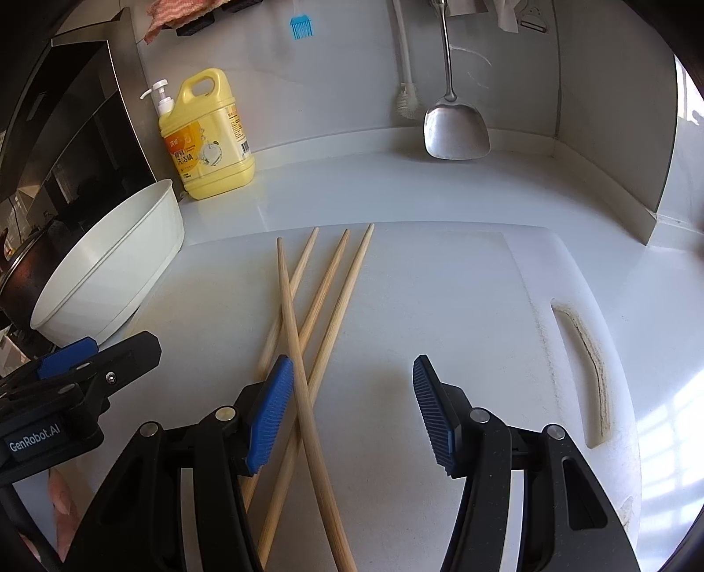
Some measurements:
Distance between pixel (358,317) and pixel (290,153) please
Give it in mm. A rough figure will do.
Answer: 385
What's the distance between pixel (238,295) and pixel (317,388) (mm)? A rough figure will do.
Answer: 102
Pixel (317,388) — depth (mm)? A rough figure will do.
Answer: 132
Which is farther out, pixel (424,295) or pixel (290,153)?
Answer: pixel (290,153)
